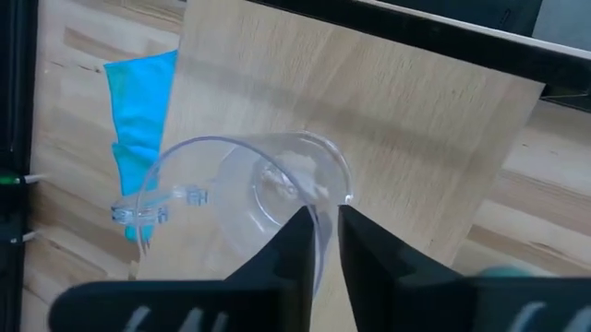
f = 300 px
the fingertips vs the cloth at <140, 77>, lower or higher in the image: lower
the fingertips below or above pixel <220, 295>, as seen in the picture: above
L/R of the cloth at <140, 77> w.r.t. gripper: left
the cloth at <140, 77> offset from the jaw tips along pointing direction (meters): 0.290
